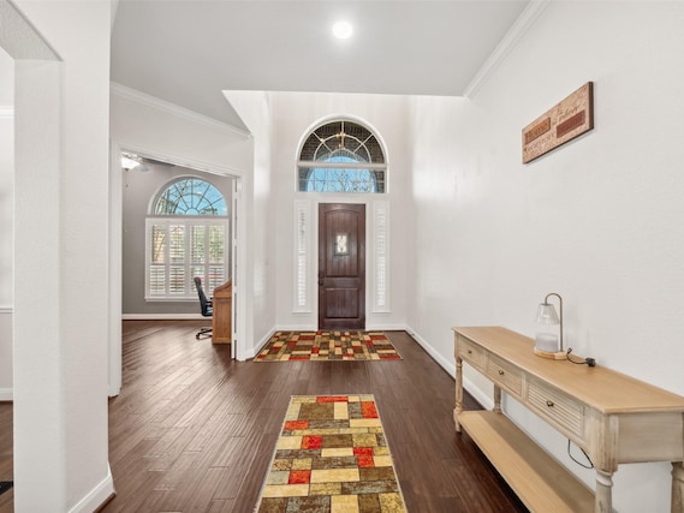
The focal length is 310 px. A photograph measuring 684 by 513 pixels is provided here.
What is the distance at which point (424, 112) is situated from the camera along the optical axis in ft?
14.9

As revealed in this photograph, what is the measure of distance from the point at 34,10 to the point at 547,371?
2.63 metres

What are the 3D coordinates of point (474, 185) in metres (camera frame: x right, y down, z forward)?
(1.23, -0.66, 2.89)

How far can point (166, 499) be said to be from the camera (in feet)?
5.53

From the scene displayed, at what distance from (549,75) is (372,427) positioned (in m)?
2.64

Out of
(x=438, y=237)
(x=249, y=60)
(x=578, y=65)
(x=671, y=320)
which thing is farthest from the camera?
(x=438, y=237)

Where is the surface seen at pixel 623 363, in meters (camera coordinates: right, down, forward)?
(1.24, 0.47, 1.36)

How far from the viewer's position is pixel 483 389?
2.68 metres

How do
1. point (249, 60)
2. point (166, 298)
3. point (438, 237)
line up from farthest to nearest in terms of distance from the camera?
1. point (166, 298)
2. point (438, 237)
3. point (249, 60)

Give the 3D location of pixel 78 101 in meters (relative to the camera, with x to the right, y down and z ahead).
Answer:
(-1.25, -0.73, 1.50)

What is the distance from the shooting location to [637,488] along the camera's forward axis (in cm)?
127

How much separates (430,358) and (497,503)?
96.2 inches

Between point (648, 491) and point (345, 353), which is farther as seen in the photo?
point (345, 353)

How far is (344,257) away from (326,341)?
1.53m

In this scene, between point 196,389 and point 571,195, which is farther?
point 196,389

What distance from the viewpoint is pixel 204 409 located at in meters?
2.69

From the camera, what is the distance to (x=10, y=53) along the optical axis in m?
1.35

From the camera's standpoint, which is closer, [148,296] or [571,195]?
[571,195]

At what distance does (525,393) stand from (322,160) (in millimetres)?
4996

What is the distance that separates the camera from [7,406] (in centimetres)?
274

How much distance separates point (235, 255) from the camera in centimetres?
403

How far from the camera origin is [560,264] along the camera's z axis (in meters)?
1.75

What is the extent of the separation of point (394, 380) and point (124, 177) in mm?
6800
